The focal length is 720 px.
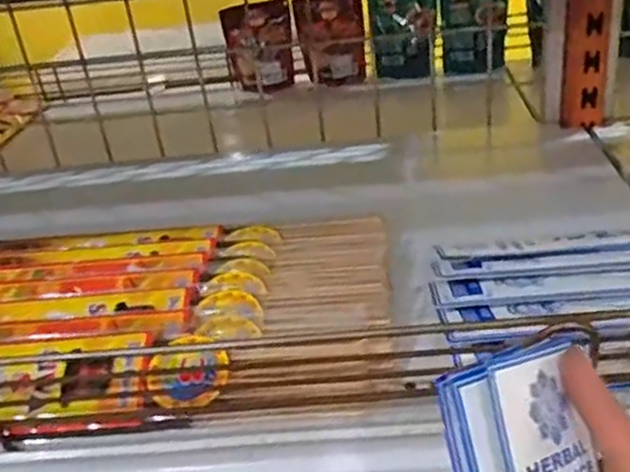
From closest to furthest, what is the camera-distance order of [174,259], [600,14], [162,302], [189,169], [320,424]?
[320,424] < [162,302] < [174,259] < [600,14] < [189,169]

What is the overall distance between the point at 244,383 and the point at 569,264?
186 millimetres

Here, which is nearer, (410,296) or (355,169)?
(410,296)

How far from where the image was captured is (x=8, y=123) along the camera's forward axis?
96.3cm

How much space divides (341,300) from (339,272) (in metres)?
0.029

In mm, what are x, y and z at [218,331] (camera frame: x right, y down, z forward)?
(-48, 48, 363)

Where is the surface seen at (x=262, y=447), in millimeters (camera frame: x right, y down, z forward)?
(-24, 98, 332)

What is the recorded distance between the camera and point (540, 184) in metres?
0.525

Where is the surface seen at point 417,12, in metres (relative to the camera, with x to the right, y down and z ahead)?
(0.135, -0.293, 0.940)

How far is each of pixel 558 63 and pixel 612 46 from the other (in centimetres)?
4.6

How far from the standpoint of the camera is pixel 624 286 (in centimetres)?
36.2

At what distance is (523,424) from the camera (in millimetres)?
224

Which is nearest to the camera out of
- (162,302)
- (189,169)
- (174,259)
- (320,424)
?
(320,424)

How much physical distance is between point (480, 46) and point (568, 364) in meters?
0.774

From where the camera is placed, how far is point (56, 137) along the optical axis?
0.675 metres

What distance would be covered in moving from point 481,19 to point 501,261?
0.627m

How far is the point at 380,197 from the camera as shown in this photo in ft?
1.718

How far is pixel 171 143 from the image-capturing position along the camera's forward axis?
673 mm

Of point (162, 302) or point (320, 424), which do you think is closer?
point (320, 424)

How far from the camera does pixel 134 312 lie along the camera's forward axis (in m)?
0.384

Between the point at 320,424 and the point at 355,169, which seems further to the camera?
the point at 355,169

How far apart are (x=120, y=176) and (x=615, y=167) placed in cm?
39.3

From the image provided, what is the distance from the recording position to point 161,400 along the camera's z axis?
0.339m
